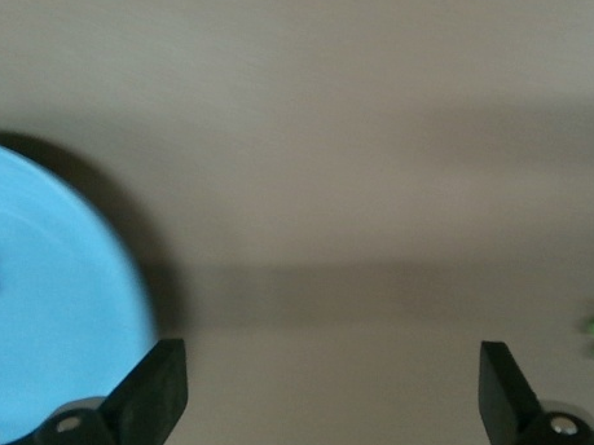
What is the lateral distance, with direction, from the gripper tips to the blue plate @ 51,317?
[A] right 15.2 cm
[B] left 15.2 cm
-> B
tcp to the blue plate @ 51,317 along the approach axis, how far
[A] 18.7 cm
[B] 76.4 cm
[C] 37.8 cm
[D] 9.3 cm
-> D
